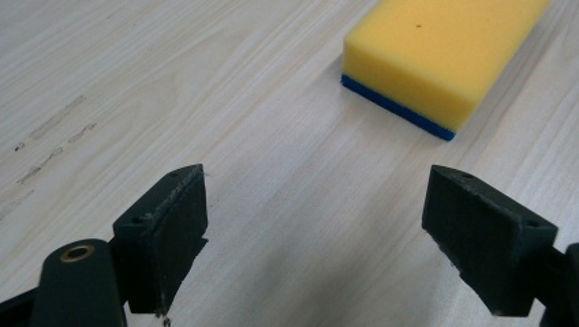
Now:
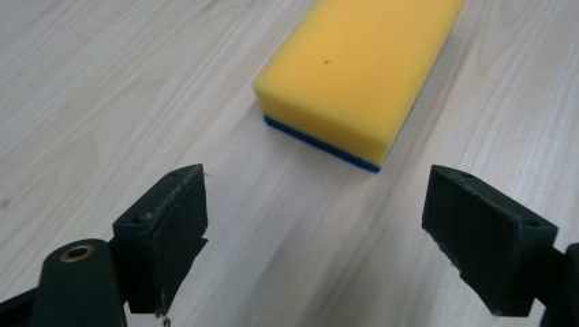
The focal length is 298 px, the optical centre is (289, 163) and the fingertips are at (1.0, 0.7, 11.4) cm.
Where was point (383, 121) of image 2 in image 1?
[473, 84]
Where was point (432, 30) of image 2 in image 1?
[528, 7]
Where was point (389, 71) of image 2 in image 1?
[482, 40]
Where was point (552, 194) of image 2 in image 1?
out of view
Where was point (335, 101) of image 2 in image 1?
[425, 61]
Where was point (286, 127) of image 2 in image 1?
[364, 87]
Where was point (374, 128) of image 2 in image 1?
[464, 89]
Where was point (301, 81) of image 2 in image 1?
[392, 40]
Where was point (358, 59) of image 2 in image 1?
[451, 27]
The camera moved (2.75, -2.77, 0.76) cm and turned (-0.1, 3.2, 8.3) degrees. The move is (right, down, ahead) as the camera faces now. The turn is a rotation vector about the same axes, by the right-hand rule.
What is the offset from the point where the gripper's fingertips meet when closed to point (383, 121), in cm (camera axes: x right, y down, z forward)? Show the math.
Match in image 1: (473, 84)
Lens distortion: small
With the camera's turn undone = (473, 84) rotated by (0.1, -3.2, -8.3) degrees = (438, 62)
Disparity in y = 62 - 121 = -59 px
Pixels from centre = 62 - 163 = -101 px
Depth = (focal length * move down - pixels from centre * move ahead) / disparity = (298 * (-2.77) - (-101) * 0.76) / (-59) = (-825.46 - (-76.76)) / (-59) = -748.7 / (-59) = 12.7 cm
Right of the camera = (x - centre x) * depth / focal length = (383 - 289) * 12.7 / 298 = 4.0 cm
Down from the camera = (y - centre y) * depth / focal length = (121 - 163) * 12.7 / 298 = -1.8 cm
From the fingertips = (right, down, depth) - fingertips = (4.0, -1.8, 12.7) - (1.0, 0.7, 11.4) = (3.0, -2.5, 1.3) cm
If I closed now, would that point be between the fingertips? no
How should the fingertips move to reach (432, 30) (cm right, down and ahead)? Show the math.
Match in image 1: (528, 7)
Lens distortion: small
With the camera's turn undone = (528, 7) rotated by (0.1, -3.2, -8.3) degrees = (478, -18)
Disparity in y = -18 - 30 = -48 px
Pixels from centre = -18 - 163 = -181 px
Depth = (focal length * move down - pixels from centre * move ahead) / disparity = (298 * (-2.77) - (-181) * 0.76) / (-48) = (-825.46 - (-137.56)) / (-48) = -687.9 / (-48) = 14.3 cm
Right of the camera = (x - centre x) * depth / focal length = (432 - 289) * 14.3 / 298 = 6.9 cm
Down from the camera = (y - centre y) * depth / focal length = (30 - 163) * 14.3 / 298 = -6.4 cm
From the fingertips = (right, down, depth) - fingertips = (6.9, -6.4, 14.3) - (1.0, 0.7, 11.4) = (5.9, -7.1, 2.9) cm
If I closed now, would that point be between the fingertips? no
